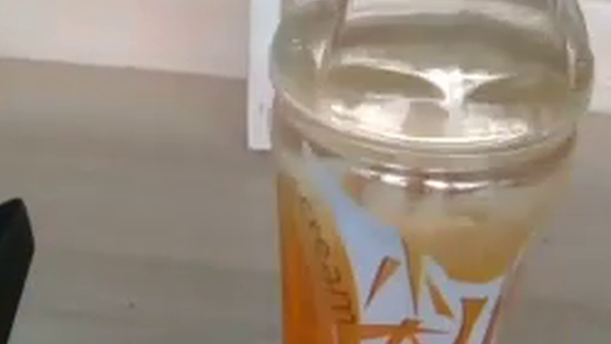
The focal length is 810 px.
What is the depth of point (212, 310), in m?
0.371
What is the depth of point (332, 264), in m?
0.170
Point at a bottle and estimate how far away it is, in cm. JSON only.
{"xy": [430, 60], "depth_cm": 14.1}
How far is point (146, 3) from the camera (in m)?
0.574
